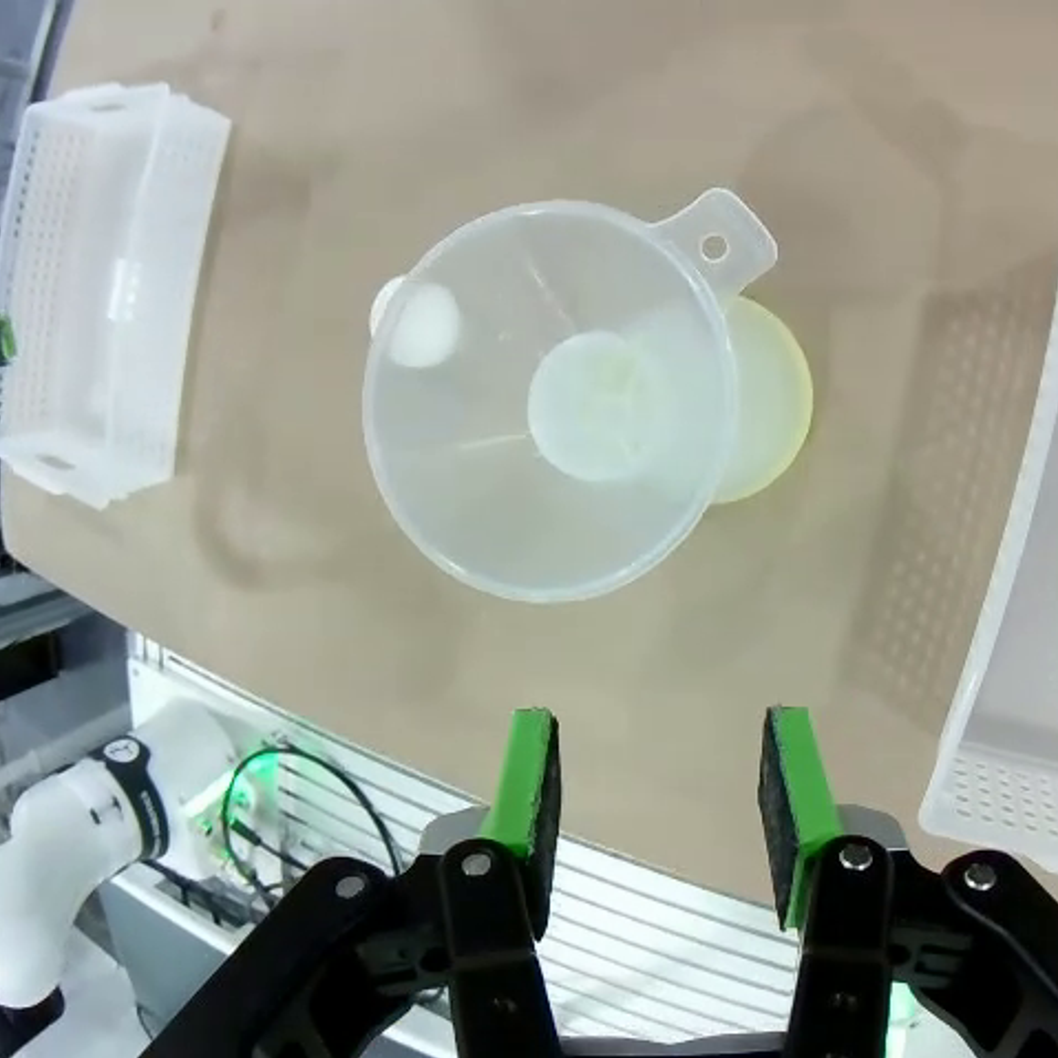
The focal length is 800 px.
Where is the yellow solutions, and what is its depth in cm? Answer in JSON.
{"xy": [783, 407], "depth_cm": 36.0}
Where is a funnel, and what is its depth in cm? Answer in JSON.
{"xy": [544, 398], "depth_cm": 24.7}
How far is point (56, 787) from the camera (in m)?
0.573
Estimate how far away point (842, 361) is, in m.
0.375
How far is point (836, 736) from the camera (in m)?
0.413
